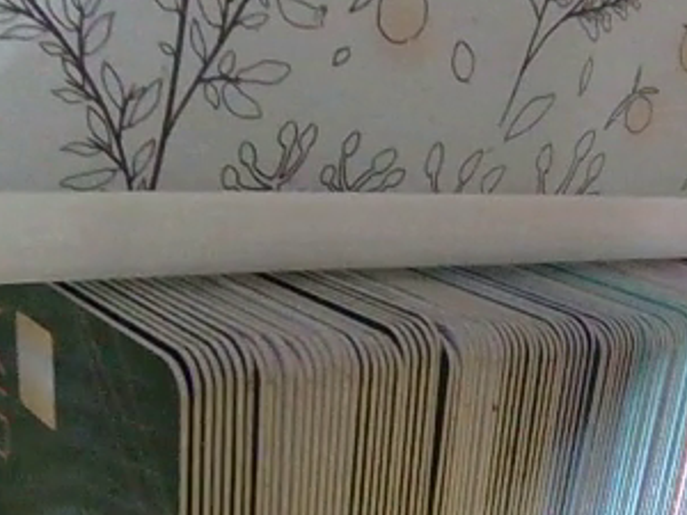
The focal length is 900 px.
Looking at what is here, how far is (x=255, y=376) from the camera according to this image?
7.4cm

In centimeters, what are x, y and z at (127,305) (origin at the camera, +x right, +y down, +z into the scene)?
(-1.9, 0.4, 8.0)

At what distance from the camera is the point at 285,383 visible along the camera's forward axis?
0.246 ft

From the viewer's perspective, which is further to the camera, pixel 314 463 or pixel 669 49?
pixel 669 49

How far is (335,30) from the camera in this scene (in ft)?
0.42

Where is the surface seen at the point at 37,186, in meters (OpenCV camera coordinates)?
(-0.039, -0.009, 0.116)

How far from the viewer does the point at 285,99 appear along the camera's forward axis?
129 mm

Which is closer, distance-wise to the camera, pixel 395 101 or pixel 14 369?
pixel 14 369

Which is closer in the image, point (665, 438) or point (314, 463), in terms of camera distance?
point (314, 463)

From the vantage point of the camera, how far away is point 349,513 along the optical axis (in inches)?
3.23

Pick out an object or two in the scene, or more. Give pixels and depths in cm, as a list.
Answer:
- white tray (90, 239): 7.9 cm
- credit cards (548, 502): 9.6 cm

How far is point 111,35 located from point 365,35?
0.04 meters

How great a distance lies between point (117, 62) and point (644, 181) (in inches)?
3.99

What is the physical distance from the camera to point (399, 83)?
0.14m

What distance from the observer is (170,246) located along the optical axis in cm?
8.3

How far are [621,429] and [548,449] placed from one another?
1.0 cm

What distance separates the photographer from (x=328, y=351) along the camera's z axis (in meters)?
0.08
